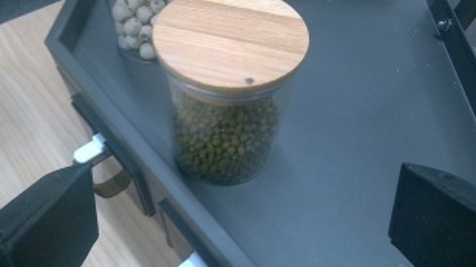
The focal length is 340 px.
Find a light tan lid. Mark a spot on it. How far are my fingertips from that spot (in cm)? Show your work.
Where the fingertips would meet: at (240, 174), depth: about 11.2 cm
Light tan lid: at (229, 33), depth: about 14.5 cm
Ahead = object depth - fingertip depth = 14.5 - 11.2 = 3.3 cm
Right of the fingertips: about -0.2 cm
Down from the fingertips: about -5.9 cm
Total distance = sqrt(ahead^2 + right^2 + down^2) = sqrt(3.3^2 + (-0.2)^2 + (-5.9)^2) = 6.8 cm
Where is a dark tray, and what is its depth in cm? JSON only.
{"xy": [286, 230], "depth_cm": 18.2}
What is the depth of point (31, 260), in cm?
6.5
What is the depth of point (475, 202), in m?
0.07
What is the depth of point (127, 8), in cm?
21.6
